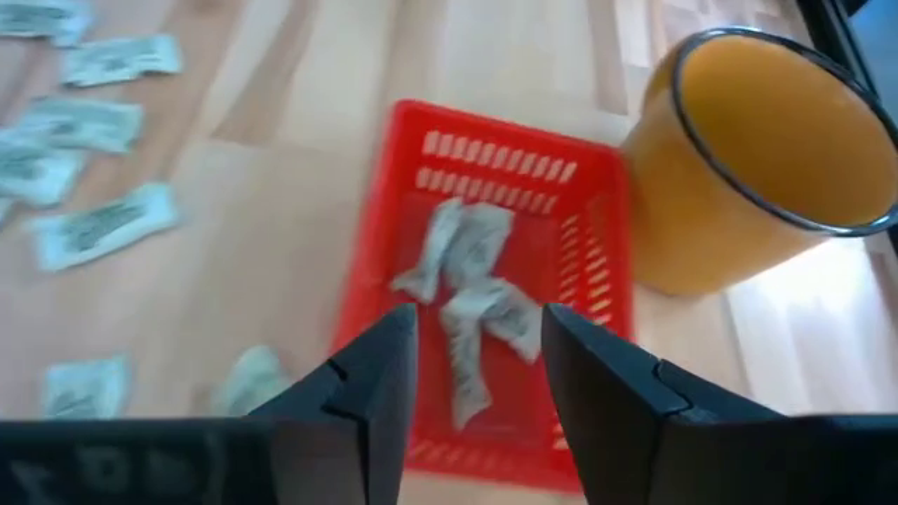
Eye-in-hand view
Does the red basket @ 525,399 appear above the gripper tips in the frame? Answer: no
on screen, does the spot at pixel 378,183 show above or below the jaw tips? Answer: above
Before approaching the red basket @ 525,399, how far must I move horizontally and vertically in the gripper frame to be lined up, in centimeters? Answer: right by 2.7 cm and down by 8.4 cm
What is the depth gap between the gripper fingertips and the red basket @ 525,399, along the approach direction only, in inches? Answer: 3.1 in
